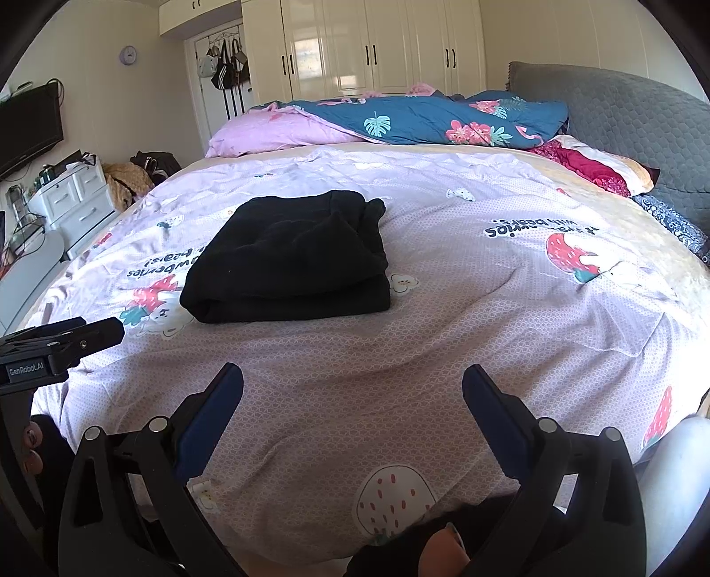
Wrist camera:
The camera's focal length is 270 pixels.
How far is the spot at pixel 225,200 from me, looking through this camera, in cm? 54.3 centimetres
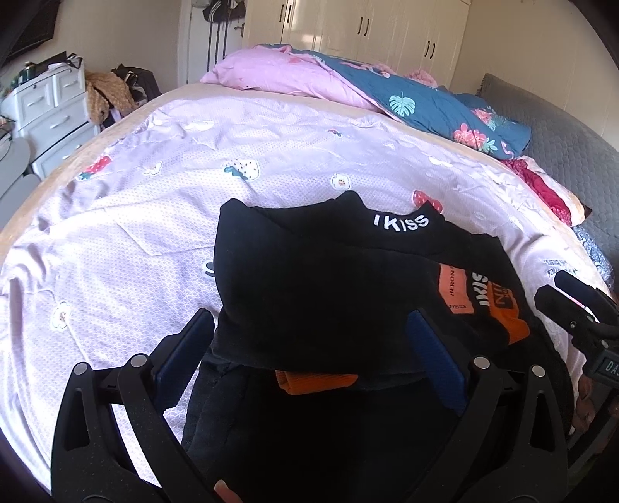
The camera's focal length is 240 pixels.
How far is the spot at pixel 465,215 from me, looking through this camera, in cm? 37.0 centimetres
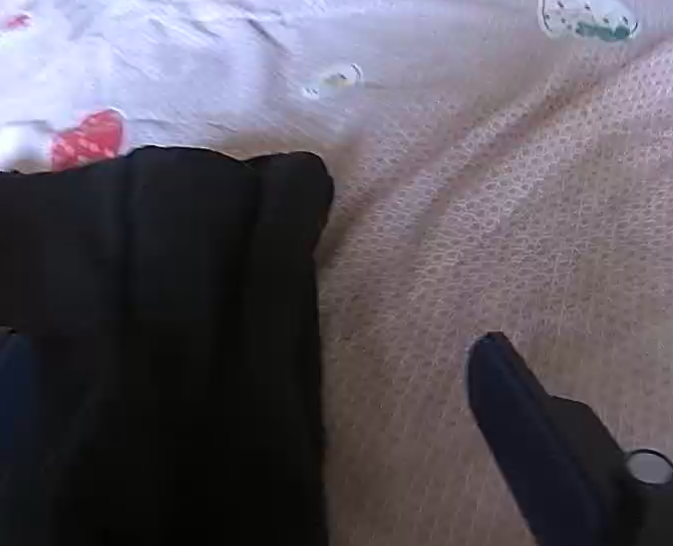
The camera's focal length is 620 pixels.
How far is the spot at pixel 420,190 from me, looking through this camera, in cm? 24.4 centimetres
